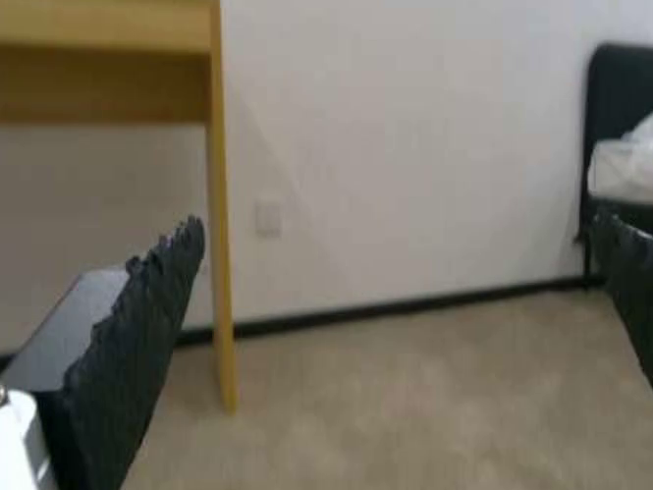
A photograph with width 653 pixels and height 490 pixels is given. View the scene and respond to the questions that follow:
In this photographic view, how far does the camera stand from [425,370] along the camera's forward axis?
1.42 metres

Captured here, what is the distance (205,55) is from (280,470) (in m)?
0.76

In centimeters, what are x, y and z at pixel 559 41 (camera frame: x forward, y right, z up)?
(195.5, 98.7, 64.7)

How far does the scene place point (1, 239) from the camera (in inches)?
59.32

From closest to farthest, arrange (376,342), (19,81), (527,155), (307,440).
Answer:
(307,440) → (19,81) → (376,342) → (527,155)

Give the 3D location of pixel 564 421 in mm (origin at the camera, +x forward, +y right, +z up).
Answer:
(1138, 582, -325)

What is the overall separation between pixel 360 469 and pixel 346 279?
814 millimetres

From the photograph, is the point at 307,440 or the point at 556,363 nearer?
the point at 307,440

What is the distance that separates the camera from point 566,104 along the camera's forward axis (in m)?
2.00

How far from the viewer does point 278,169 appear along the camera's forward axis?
1695 mm

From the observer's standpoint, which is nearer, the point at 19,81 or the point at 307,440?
the point at 307,440

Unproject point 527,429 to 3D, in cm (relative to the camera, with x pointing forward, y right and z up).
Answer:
(111.9, 48.2, -33.2)

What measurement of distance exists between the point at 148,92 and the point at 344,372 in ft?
2.80

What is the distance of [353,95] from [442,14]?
0.43 meters

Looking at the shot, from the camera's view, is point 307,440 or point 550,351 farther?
point 550,351

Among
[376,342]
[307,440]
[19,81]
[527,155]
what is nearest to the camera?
[307,440]

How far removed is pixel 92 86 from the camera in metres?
1.42

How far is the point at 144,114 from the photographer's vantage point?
1483 mm

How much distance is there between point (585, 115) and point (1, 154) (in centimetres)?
218.7

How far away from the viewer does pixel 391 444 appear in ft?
3.60

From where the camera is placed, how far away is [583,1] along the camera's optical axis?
196.6 centimetres

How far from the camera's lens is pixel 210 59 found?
1.15 meters

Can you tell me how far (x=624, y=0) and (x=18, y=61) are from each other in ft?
7.51
